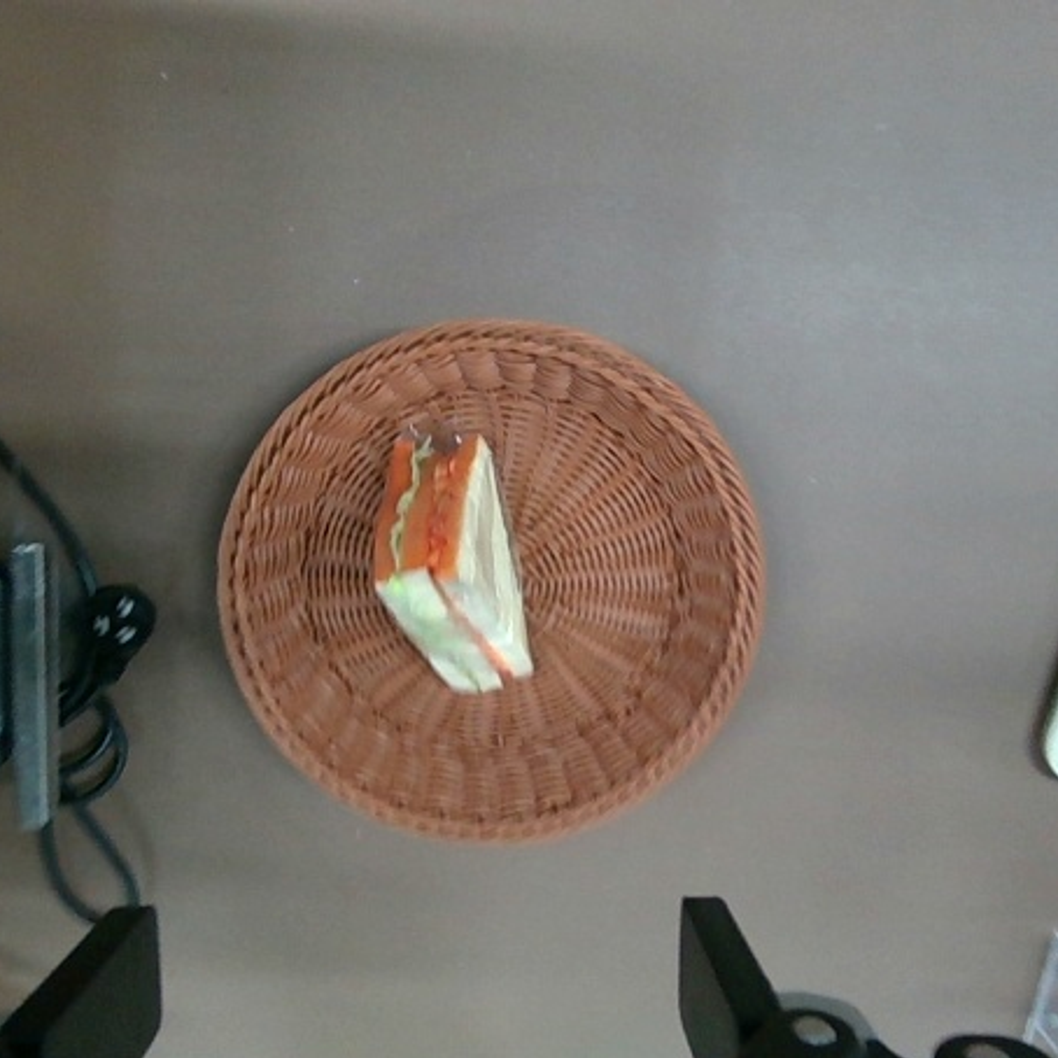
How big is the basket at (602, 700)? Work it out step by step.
Actual size ≈ 29.3 cm
Edge pixels: (217, 581), (763, 581)
Size in pixels = 763 - 217 = 546 px
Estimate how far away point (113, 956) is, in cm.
12.4
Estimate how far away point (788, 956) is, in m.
0.623
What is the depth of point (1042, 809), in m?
0.612
